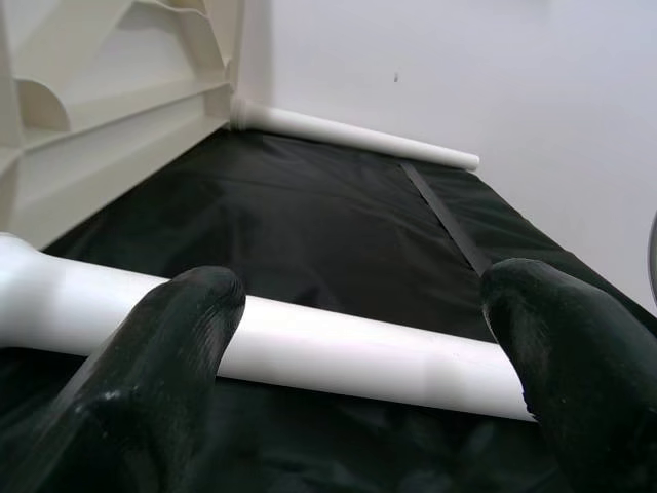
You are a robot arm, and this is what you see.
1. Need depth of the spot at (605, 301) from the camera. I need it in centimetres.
around 7.0 centimetres
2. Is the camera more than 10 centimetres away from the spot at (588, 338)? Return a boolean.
false
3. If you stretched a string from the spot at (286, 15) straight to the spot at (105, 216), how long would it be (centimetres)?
around 41.5 centimetres
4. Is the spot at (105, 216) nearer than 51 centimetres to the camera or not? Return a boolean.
true
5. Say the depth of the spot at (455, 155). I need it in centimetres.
around 62.1 centimetres
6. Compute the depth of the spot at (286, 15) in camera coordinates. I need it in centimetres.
around 55.7 centimetres
